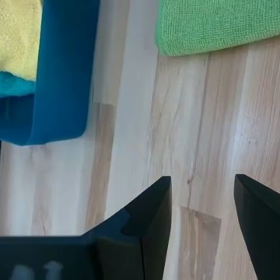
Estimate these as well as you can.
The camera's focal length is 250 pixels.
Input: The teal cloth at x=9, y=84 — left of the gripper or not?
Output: yep
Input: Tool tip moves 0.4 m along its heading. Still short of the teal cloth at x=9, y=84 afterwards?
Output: nope
